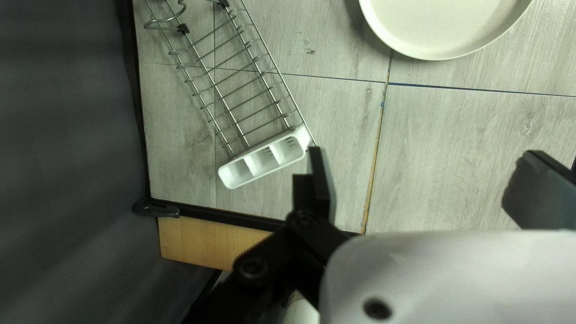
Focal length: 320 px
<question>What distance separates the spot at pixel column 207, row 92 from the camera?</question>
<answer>61.6 centimeters</answer>
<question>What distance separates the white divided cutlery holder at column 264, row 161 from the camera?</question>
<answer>55.1 centimeters</answer>
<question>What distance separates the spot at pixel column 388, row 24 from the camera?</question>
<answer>51.0 centimeters</answer>
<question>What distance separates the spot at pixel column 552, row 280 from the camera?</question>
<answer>6.9 centimeters</answer>
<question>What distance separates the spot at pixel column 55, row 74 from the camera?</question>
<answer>51.1 centimeters</answer>
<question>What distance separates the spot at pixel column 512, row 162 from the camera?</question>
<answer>54.4 centimeters</answer>
